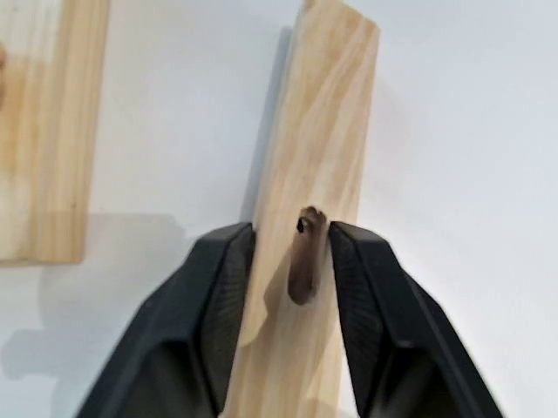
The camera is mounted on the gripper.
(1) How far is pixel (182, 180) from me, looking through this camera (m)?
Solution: roughly 0.104 meters
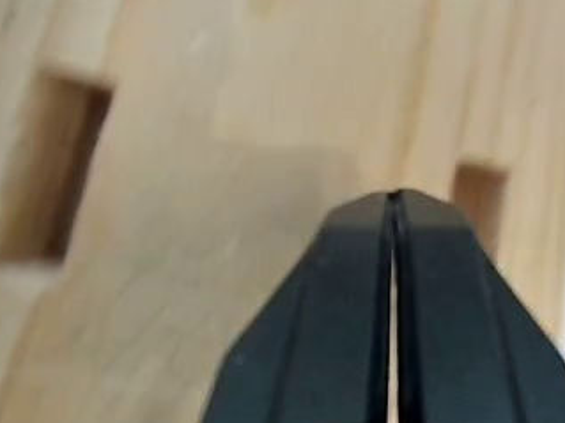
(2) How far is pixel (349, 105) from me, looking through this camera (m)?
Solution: roughly 0.113 meters
